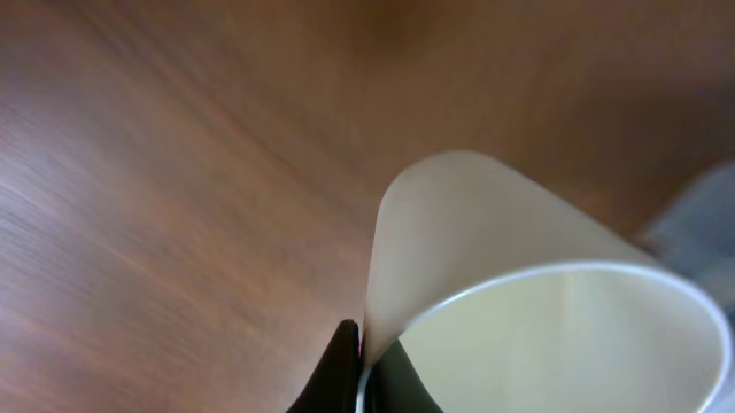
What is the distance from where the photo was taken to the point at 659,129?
22.3cm

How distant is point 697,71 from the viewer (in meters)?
0.215

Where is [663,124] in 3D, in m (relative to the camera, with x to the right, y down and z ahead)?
(0.177, -0.050, 0.222)

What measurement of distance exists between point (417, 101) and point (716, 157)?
0.194 m

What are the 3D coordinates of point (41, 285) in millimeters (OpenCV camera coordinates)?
(-195, 46, 220)

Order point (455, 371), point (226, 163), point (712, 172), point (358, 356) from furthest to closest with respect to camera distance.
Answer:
point (712, 172) → point (226, 163) → point (455, 371) → point (358, 356)

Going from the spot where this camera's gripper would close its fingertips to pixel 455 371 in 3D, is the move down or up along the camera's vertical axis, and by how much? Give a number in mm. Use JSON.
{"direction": "down", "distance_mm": 23}

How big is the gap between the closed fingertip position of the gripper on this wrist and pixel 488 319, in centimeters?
6.8

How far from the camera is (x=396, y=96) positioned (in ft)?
0.676

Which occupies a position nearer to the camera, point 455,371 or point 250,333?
point 455,371

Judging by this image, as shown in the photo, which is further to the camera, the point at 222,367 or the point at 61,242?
the point at 222,367

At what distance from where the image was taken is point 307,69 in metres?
0.197

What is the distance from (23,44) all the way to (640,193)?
1.158ft

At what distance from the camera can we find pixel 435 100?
209 millimetres

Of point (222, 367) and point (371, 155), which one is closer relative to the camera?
point (371, 155)

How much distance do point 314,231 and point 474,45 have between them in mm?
138

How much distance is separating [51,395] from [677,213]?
0.426 meters

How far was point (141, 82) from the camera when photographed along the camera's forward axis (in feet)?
0.625

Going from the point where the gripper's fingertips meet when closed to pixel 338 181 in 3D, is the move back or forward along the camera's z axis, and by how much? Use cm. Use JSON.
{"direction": "forward", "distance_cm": 12.1}

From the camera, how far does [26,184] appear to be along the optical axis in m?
0.201

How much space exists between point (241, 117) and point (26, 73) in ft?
0.347

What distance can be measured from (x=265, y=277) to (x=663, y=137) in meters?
0.258

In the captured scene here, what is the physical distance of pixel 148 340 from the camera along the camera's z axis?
0.236 meters

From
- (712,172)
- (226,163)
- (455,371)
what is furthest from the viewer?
(712,172)

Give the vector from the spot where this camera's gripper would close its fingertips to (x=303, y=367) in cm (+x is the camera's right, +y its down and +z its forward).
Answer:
(-4.3, 7.5, 15.7)

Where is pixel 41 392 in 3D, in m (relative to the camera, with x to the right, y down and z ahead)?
(-0.214, 0.121, 0.242)

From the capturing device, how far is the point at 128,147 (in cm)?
20.0
